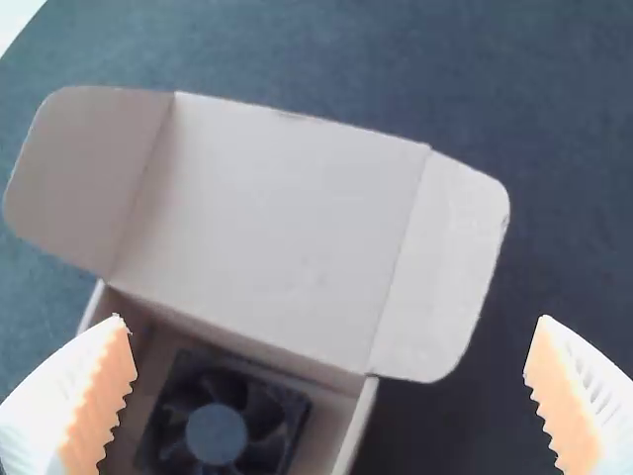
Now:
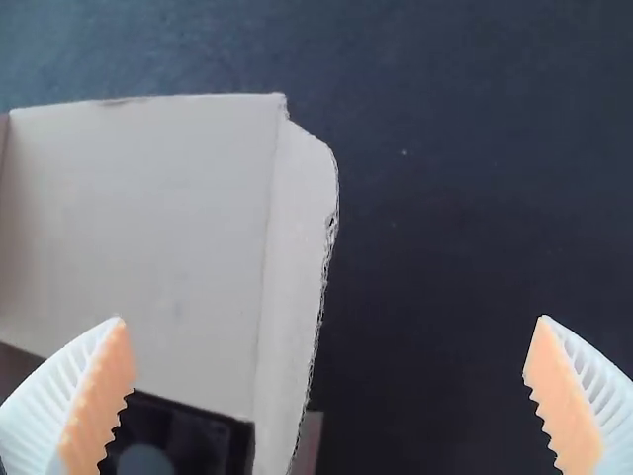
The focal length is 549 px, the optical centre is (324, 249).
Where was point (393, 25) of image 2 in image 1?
[466, 114]
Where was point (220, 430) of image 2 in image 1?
[295, 399]
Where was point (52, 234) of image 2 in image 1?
[206, 205]
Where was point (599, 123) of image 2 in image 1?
[608, 219]
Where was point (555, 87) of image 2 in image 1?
[580, 187]
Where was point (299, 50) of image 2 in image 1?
[390, 116]
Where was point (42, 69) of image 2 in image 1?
[143, 66]
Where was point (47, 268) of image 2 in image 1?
[194, 232]
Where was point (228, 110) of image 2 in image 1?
[388, 149]
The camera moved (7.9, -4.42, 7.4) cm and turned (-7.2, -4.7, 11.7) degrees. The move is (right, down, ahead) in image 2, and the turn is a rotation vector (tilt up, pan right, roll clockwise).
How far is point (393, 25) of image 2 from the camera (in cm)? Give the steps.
Match in image 1: (466, 114)
Lens distortion: too large to triangulate
Depth ≈ 34.0 cm
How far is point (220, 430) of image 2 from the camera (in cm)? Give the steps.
Match in image 1: (295, 399)
Lens distortion: too large to triangulate
Depth ≈ 26.7 cm
